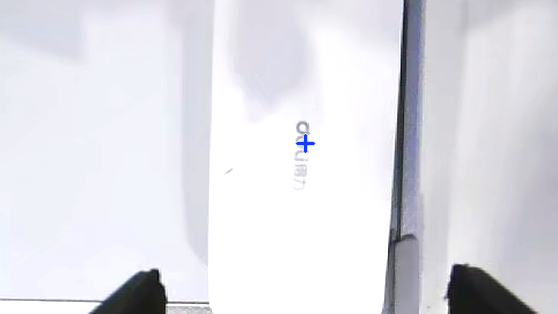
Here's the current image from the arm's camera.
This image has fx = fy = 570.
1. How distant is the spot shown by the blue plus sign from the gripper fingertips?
7.5cm.
